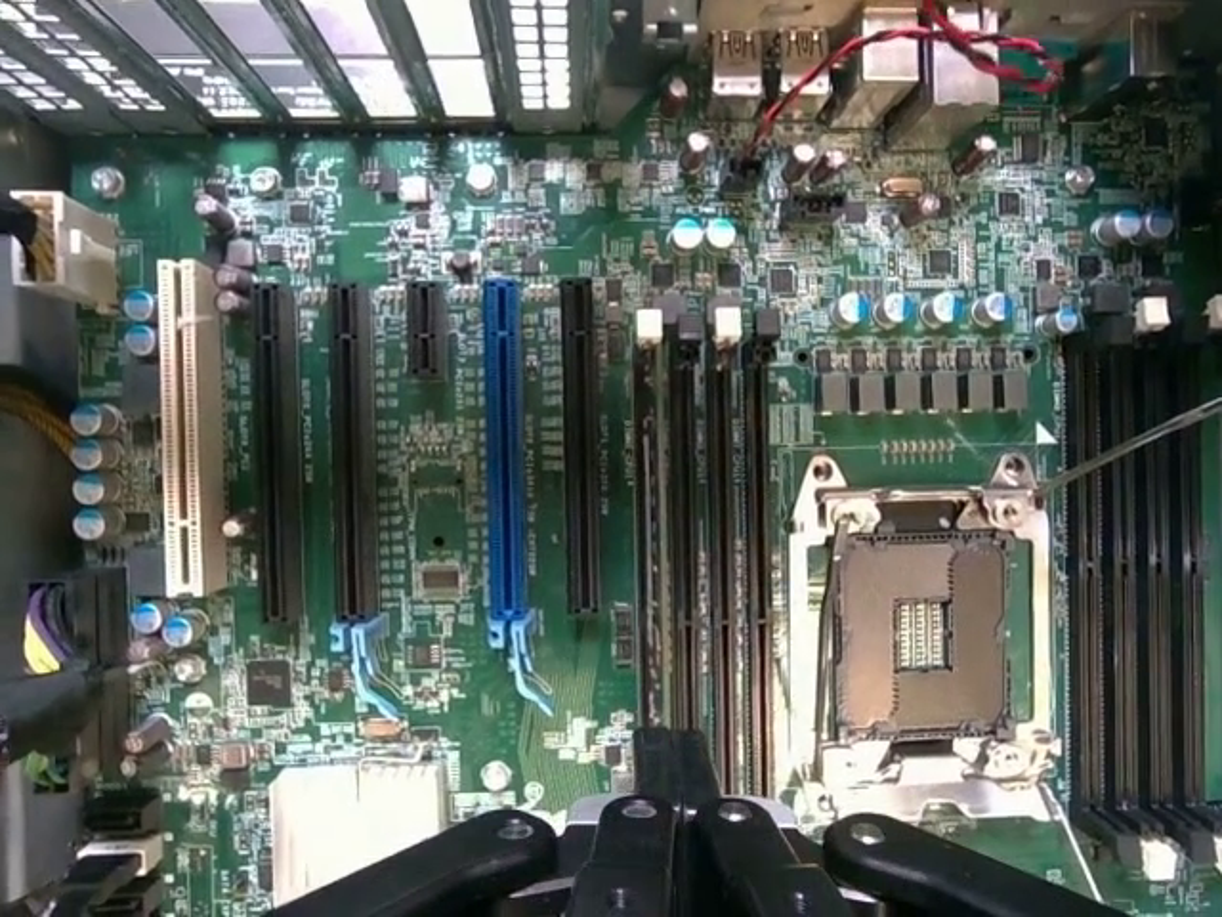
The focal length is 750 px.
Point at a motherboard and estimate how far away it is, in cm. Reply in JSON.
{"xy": [499, 453], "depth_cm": 20.1}
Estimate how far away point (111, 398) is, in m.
0.201
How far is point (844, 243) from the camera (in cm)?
21.2
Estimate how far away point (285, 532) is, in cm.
20.0
